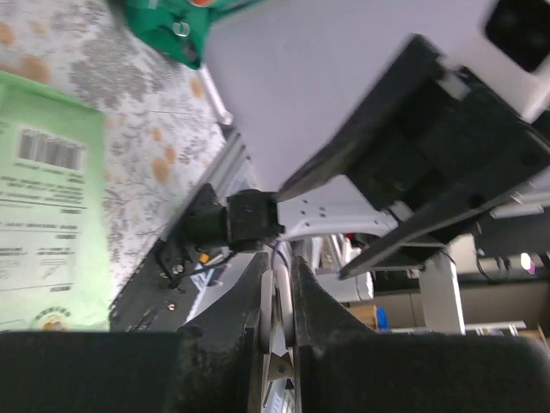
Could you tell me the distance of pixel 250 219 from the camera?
518 millimetres

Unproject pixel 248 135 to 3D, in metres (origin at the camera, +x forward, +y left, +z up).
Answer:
(0.845, 0.059, 0.161)

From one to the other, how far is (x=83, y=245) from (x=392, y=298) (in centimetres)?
469.6

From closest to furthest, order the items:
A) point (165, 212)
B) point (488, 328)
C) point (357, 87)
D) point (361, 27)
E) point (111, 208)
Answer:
point (111, 208), point (165, 212), point (361, 27), point (357, 87), point (488, 328)

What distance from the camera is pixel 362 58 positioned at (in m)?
0.694

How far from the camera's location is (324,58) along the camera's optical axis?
2.326ft

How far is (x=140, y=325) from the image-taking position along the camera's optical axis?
0.458m

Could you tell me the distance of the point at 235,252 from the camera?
0.544 meters

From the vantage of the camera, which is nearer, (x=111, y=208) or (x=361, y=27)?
(x=111, y=208)

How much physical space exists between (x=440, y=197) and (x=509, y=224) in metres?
0.900

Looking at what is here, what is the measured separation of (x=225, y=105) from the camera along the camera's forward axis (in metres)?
0.812

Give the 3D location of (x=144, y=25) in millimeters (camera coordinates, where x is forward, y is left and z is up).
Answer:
(528, 184, 257)

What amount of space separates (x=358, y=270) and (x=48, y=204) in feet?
0.983

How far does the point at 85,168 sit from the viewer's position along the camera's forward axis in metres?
0.382

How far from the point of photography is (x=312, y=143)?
822mm

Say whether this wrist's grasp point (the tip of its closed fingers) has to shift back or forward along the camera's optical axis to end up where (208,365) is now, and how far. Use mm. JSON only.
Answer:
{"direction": "back", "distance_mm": 110}

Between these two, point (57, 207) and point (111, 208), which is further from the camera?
point (111, 208)

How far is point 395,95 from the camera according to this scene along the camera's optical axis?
0.209 m

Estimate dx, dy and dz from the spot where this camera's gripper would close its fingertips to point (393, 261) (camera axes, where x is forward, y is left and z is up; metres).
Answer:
(0.074, -0.070, -0.013)

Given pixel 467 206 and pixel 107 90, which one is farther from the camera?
pixel 107 90

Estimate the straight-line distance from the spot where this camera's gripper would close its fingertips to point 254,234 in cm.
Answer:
36.5

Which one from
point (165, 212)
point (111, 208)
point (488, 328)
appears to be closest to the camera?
point (111, 208)

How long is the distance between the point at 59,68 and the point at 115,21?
145mm

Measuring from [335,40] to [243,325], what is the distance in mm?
705

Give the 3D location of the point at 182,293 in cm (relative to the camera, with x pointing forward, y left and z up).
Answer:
(54.5, 13.6, -12.8)

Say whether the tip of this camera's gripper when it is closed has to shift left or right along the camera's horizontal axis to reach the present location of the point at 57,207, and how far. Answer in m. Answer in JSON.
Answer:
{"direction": "left", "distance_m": 0.209}

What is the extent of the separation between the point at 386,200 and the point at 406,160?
3.0 centimetres
